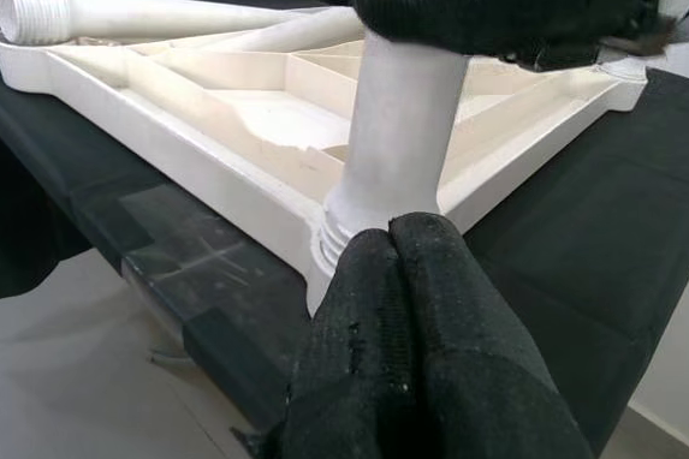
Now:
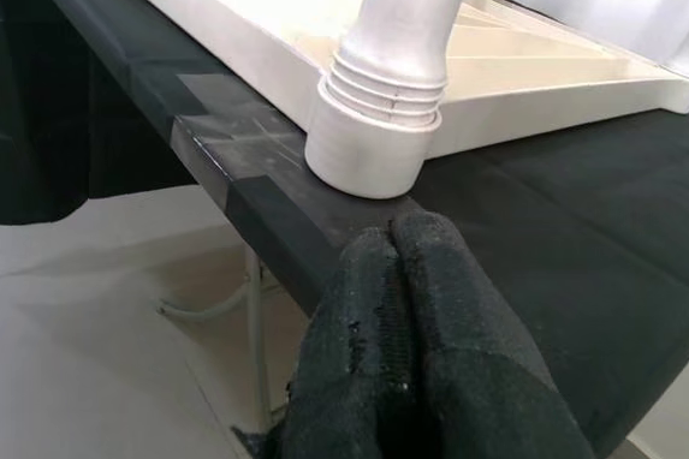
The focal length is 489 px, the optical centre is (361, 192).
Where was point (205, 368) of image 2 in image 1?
[205, 407]
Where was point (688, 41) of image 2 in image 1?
hidden
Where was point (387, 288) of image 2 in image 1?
on the gripper
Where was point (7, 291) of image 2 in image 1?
out of view
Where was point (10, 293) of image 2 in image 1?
out of view
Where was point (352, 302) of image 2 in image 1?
on the gripper
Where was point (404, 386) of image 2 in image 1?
on the gripper
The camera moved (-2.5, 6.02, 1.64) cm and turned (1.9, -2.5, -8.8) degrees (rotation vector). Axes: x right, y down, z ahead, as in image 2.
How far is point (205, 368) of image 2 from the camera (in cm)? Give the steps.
Match in image 1: (205, 407)
Lens distortion: small
Corrected for the turn = (205, 407) rotated by (-1.9, 2.5, 8.8) degrees = (194, 398)
Disparity in y = 398 − 368 = 30 px
Pixels from centre = 398 − 192 = 206 px
Depth = (focal length × move down − pixels from centre × move ahead) / disparity = (489 × 6.02 − 206 × 1.64) / 30 = (2943.78 − 337.84) / 30 = 2605.94 / 30 = 86.9 cm
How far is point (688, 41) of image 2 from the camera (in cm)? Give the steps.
Match in image 1: hidden, so can't triangulate
Estimated depth ≈ 53.5 cm
